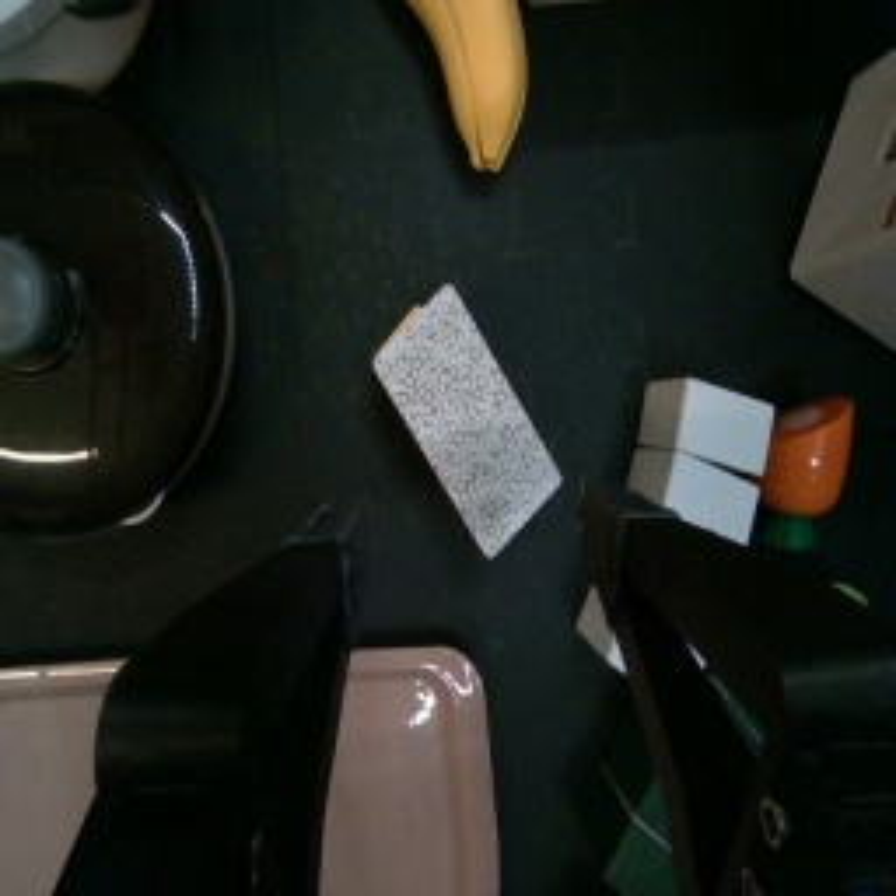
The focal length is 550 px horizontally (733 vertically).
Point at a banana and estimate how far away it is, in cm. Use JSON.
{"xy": [481, 43], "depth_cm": 21.8}
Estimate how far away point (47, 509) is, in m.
0.179
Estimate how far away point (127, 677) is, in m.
0.074
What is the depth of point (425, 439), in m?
0.202
